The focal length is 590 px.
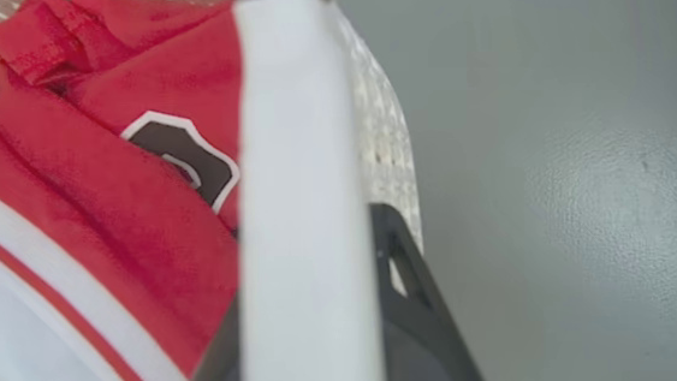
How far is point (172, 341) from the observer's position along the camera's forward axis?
0.463ft

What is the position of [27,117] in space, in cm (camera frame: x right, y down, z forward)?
(-9.2, -2.2, 17.0)

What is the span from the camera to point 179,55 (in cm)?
16.6

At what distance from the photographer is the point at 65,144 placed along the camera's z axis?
0.165 meters

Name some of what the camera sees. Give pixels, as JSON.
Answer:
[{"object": "white bar", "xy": [289, 166]}]

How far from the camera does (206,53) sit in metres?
0.164

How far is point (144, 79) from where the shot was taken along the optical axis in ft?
0.556

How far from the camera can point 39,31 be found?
0.178 meters

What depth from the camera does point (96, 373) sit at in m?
0.139

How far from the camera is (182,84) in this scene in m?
0.168
